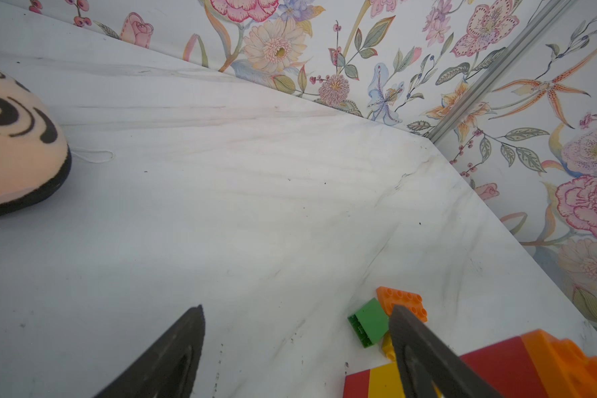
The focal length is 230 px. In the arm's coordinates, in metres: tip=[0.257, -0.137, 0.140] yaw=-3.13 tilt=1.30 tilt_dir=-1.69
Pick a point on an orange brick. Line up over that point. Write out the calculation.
Orange brick: at (391, 296)
Going straight down, the gripper lands at: (232, 375)
Error right in the picture: about 0.178 m
Error up in the picture: about 0.081 m
Picture right, in the arm's axes = (cos(yaw), sin(yaw)) = (cos(-3.13), sin(-3.13)) = (-1.000, -0.012)
Picture up, in the arm's axes = (-sin(yaw), cos(yaw)) = (0.012, -1.000)
Move = error right * picture right + error up * picture up = 0.178 * (-1.000, -0.012) + 0.081 * (0.012, -1.000) = (-0.177, -0.083) m
Goal = tip + move = (0.257, -0.137) + (-0.177, -0.083) = (0.080, -0.220) m
Length of the move = sqrt((-0.177)^2 + (-0.083)^2) = 0.195 m
Lined up already (within 0.02 m)? 0.195 >= 0.02, so no
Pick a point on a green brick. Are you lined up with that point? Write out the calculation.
Green brick: at (369, 320)
Going straight down, the gripper lands at: (232, 375)
Error right in the picture: about 0.132 m
Error up in the picture: about 0.048 m
Picture right, in the arm's axes = (cos(yaw), sin(yaw)) = (cos(-3.13), sin(-3.13)) = (-1.000, -0.012)
Picture up, in the arm's axes = (-sin(yaw), cos(yaw)) = (0.012, -1.000)
Move = error right * picture right + error up * picture up = 0.132 * (-1.000, -0.012) + 0.048 * (0.012, -1.000) = (-0.131, -0.050) m
Goal = tip + move = (0.257, -0.137) + (-0.131, -0.050) = (0.126, -0.187) m
Length of the move = sqrt((-0.131)^2 + (-0.050)^2) = 0.140 m
Lined up (within 0.02 m)? 0.140 >= 0.02, so no
